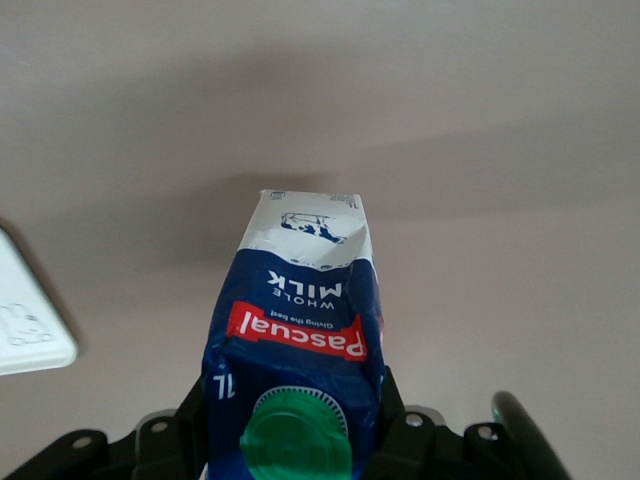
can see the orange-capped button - no
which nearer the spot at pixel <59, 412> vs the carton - the carton
